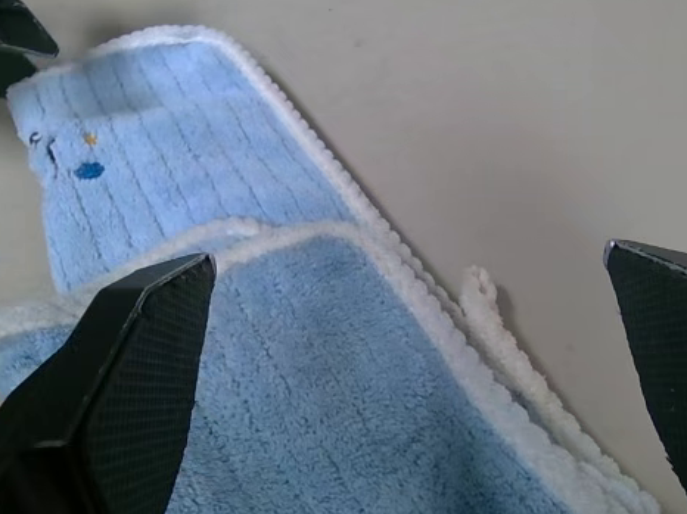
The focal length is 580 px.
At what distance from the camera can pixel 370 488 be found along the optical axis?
5.53 inches

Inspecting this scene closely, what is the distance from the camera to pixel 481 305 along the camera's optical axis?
168 millimetres

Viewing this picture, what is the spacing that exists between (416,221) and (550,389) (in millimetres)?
75

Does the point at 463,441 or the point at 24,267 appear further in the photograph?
the point at 24,267

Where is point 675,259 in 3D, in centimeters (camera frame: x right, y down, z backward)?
(4.9, 0.0, -8.5)

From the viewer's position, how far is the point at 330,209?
20.2 cm

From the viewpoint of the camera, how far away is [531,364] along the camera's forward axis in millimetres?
162

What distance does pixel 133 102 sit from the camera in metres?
0.256

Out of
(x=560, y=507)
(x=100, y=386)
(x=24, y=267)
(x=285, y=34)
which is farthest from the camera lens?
(x=285, y=34)

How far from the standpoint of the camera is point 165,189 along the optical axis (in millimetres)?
219

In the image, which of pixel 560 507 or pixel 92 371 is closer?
pixel 92 371

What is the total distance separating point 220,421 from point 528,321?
3.67 inches

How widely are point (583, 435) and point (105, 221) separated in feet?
0.564

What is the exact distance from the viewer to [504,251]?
0.634 ft

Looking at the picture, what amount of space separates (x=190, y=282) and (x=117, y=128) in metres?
0.177

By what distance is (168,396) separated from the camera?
8.0 cm

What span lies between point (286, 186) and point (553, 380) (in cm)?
11.2

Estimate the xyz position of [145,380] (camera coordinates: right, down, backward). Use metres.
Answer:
(-0.024, 0.015, -0.073)

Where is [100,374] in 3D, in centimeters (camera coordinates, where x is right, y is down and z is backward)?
(-2.6, 1.3, -6.4)

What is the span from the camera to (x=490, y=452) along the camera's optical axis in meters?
0.141

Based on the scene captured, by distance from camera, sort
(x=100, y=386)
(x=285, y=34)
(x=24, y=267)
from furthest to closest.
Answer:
(x=285, y=34)
(x=24, y=267)
(x=100, y=386)

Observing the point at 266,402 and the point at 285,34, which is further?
the point at 285,34

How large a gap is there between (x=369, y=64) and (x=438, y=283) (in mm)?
139
